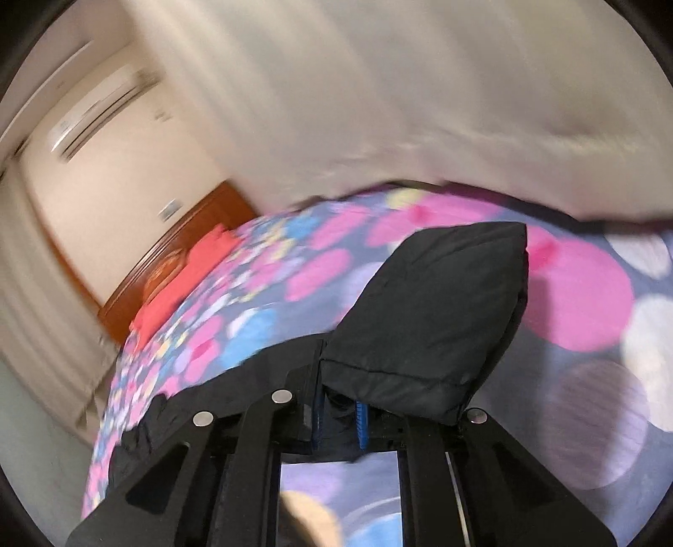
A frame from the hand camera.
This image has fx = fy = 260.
Point x=392, y=397 sits 6.9 centimeters from the camera.
Point x=227, y=321 sits 53.4 centimeters from the camera.
Point x=241, y=251 sits 105.4 centimeters from the camera.
Point x=523, y=386 sits 13.5 centimeters from the camera.
Point x=167, y=171 sits 136.1 centimeters from the camera.
